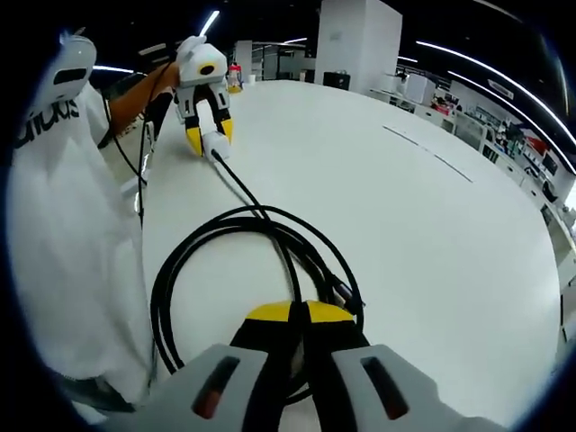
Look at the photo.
From the camera's viewpoint, the closer of point 342,183 and point 211,221 is point 211,221.
Point 438,123 lies at a distance from point 363,156 of about 230.2 cm.
The distance separating point 247,166 and point 211,221 is roughly 11.9 cm.
Of point 363,156 and point 399,134, the camera is farther from point 399,134.
Of point 247,166 and point 438,123, the one with the larger depth is point 438,123.
The camera is separated from point 365,346 by 6.2 cm.
